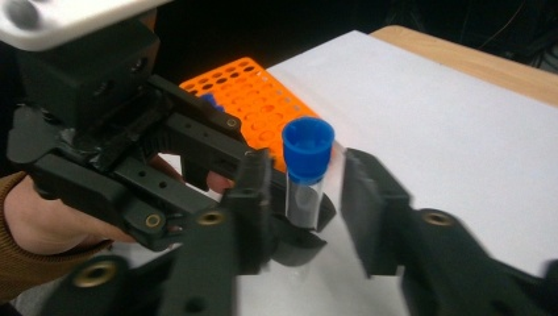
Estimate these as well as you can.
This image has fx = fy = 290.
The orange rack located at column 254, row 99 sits 14.4 in from the camera.
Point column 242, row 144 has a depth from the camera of 5.8 in.
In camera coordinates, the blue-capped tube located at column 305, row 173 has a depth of 3.6 in.
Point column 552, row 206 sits 9.6 in from the camera.
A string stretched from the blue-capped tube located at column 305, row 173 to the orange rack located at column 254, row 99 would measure 11.3 in.
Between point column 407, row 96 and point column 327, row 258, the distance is 10.1 in.
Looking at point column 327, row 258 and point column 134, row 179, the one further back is point column 327, row 258.
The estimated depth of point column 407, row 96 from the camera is 15.3 in.
